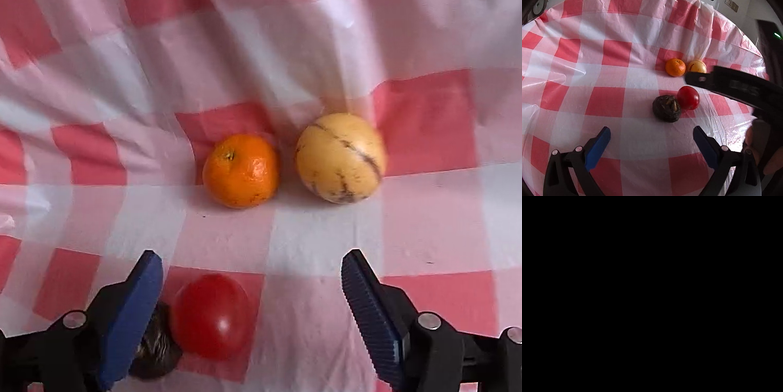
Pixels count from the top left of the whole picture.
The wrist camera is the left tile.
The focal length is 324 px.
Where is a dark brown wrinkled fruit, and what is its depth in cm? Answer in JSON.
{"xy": [157, 349], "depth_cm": 12.8}
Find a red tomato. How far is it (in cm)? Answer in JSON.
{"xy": [212, 323], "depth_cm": 11.9}
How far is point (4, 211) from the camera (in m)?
0.23
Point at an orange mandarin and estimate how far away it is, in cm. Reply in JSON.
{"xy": [240, 170], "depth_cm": 16.5}
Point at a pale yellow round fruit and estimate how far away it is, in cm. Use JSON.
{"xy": [341, 158], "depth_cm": 14.1}
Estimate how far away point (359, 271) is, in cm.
9.7
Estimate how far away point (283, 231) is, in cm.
16.9
